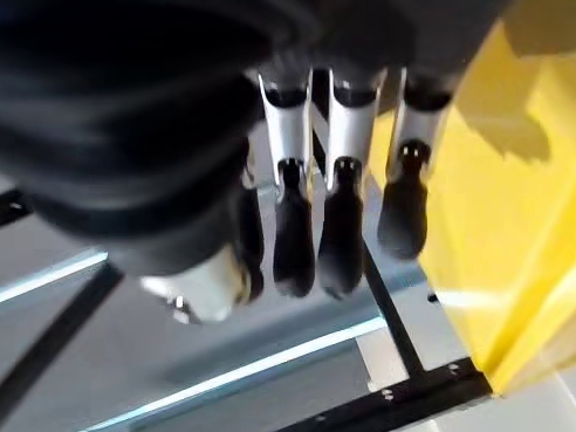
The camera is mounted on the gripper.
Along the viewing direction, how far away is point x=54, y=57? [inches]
1.8
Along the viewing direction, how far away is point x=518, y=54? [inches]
4.4
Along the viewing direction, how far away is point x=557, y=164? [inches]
4.7
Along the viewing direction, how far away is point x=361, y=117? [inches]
4.7
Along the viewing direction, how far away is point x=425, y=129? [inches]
4.4
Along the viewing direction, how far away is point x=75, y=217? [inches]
2.4
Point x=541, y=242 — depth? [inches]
5.7
